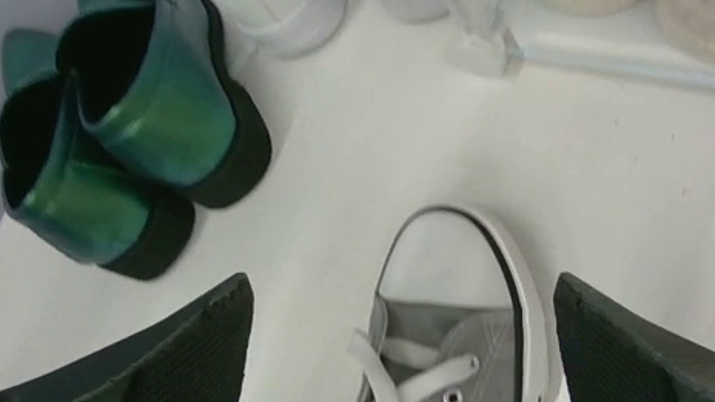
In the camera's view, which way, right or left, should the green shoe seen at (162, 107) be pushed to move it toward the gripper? right
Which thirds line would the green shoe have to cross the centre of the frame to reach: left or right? right
